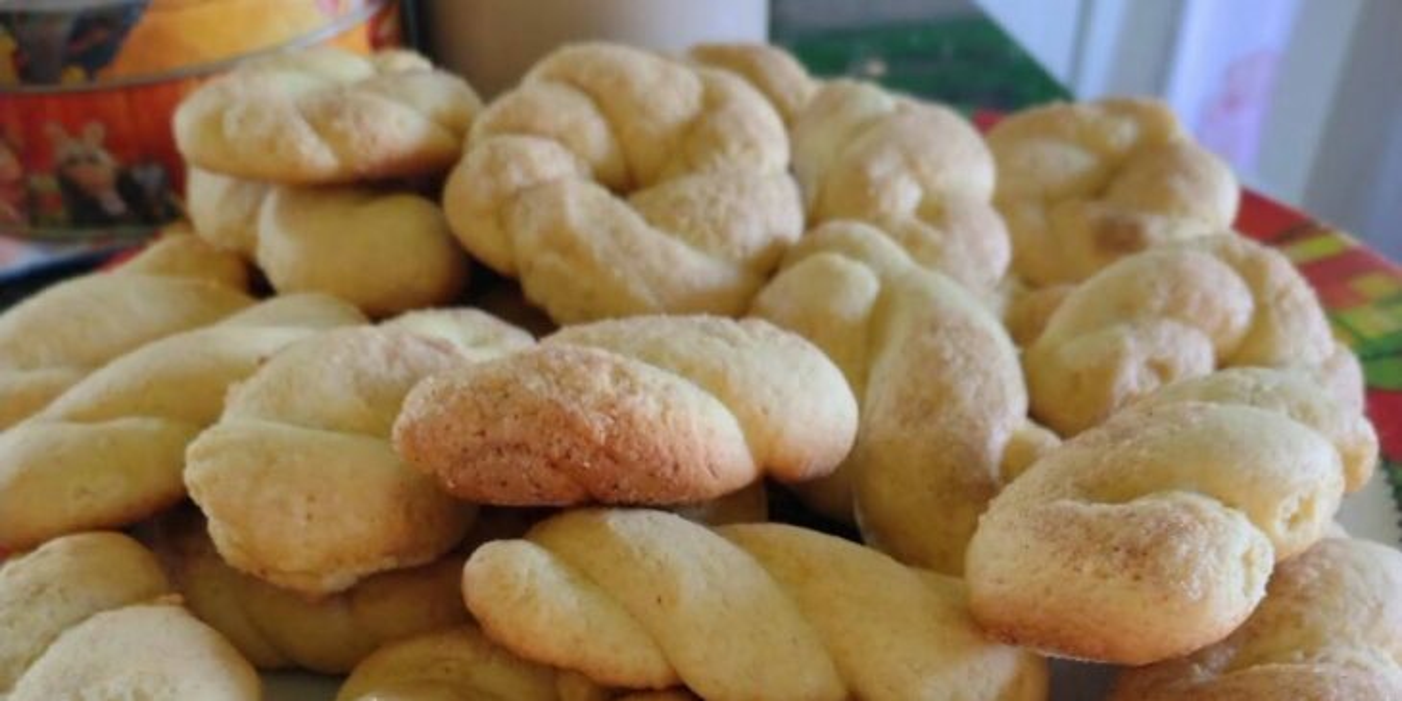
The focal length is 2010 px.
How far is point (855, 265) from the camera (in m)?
0.382
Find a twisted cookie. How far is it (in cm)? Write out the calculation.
Pixel: (632, 413)
Edges: (394, 433), (851, 398)
Size in the image = sqrt((851 - 394)^2 + (433 - 398)^2) = 458 px
Physical size: about 7.0 cm
Distance from the camera = focal length * physical size / size in the image = 2010 * 7.0 / 458 = 30.7 cm
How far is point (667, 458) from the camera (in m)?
0.304
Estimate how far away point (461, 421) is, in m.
0.302
